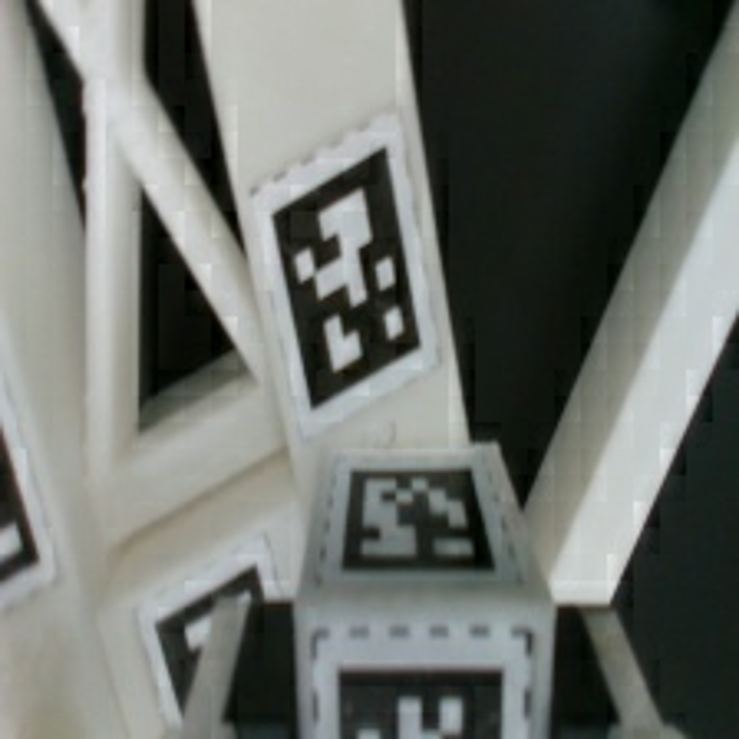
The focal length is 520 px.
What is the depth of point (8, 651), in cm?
14.1
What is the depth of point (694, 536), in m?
0.207
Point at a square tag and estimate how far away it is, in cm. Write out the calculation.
Location: (348, 285)
Edge pixels: (268, 289), (421, 263)
Span in the image = √((421 - 268)² + (289 - 263)²) = 155 px
True span ≈ 4.0 cm
Depth = focal length · true span / span in the image = 520 · 4.0 / 155 = 13.4 cm
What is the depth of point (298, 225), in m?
0.133
